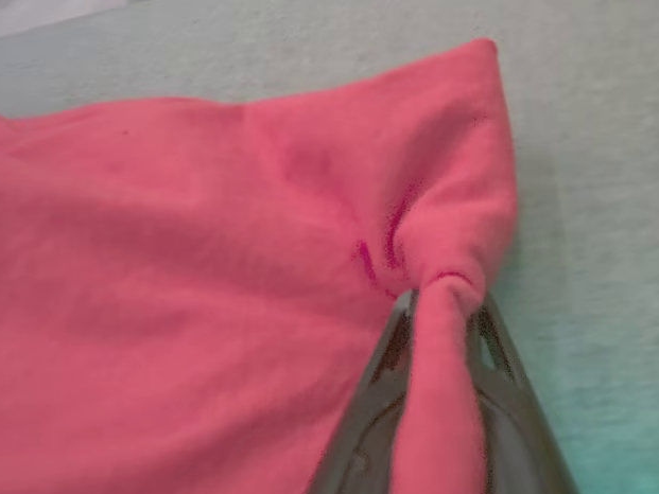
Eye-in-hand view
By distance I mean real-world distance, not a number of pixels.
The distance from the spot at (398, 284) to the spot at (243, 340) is 3.2cm.
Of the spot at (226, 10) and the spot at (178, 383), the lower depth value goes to the spot at (178, 383).
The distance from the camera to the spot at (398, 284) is 10.5cm.
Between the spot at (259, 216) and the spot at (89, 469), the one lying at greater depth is the spot at (259, 216).
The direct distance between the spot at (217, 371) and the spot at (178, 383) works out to 0.7cm.
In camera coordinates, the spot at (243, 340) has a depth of 10.7cm.
